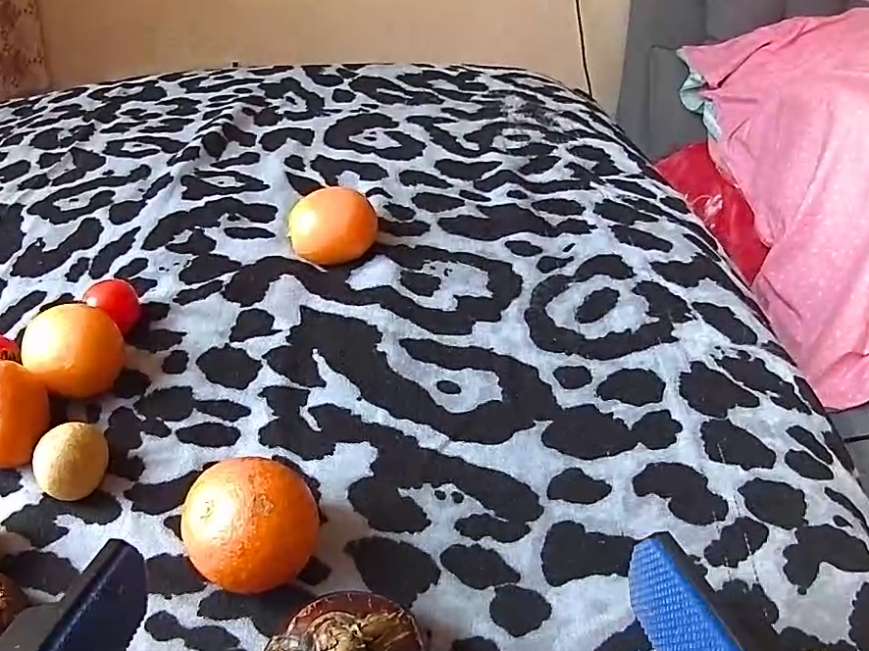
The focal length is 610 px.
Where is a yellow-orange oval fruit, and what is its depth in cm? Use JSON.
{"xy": [335, 220], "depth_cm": 26.9}
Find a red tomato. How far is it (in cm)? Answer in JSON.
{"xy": [118, 300], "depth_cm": 23.8}
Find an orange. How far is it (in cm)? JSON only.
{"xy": [248, 517], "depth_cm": 15.1}
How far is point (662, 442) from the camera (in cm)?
20.6
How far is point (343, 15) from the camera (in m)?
1.419
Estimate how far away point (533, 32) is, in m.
1.450
